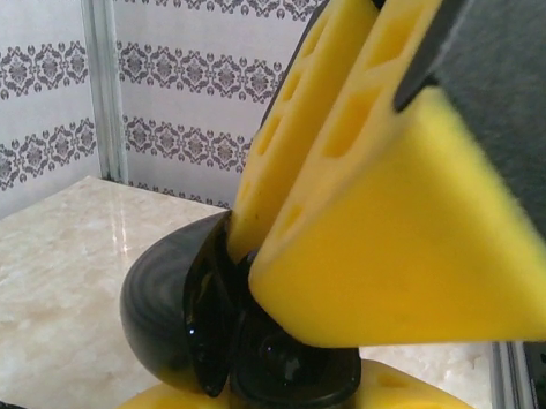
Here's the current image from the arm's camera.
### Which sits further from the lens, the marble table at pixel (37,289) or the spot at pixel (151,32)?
When the spot at pixel (151,32) and the marble table at pixel (37,289) are compared by camera distance, the farther is the spot at pixel (151,32).

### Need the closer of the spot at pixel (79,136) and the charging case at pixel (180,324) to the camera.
Of the spot at pixel (79,136) and the charging case at pixel (180,324), the camera is closer to the charging case at pixel (180,324).

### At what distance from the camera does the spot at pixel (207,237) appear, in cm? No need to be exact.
The estimated depth of the spot at pixel (207,237) from the camera is 9 cm.

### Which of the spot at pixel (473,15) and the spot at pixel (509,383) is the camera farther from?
When the spot at pixel (473,15) and the spot at pixel (509,383) are compared by camera distance, the farther is the spot at pixel (509,383).

